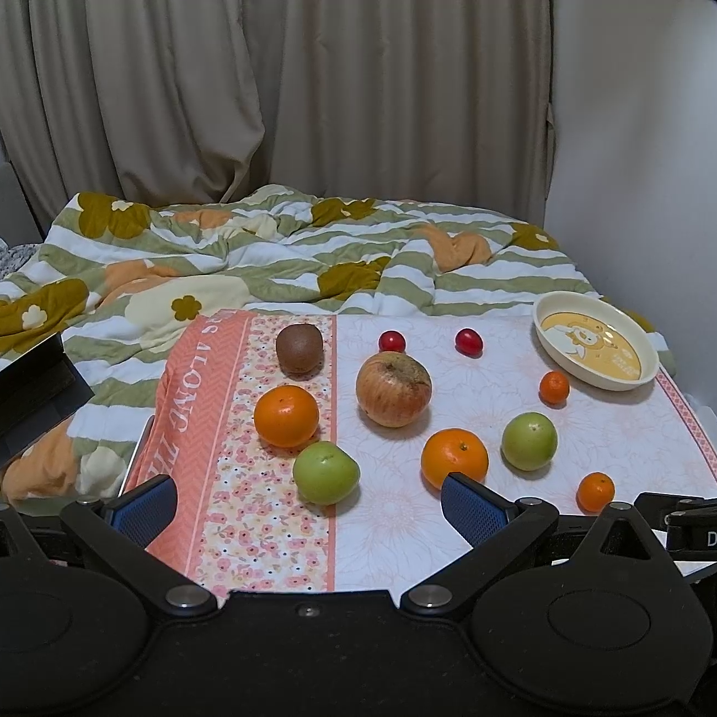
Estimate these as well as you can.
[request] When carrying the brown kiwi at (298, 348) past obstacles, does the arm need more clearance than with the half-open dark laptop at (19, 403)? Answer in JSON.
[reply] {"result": "no"}
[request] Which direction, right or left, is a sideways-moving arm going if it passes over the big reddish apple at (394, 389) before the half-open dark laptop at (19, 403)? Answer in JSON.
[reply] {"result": "left"}
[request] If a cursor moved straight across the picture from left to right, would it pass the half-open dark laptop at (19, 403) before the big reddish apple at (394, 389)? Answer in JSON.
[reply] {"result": "yes"}
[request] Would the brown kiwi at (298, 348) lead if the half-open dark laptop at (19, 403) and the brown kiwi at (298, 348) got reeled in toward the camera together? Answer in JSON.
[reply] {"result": "yes"}
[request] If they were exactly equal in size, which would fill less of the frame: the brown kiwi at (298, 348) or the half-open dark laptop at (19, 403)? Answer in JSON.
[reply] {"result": "the half-open dark laptop"}
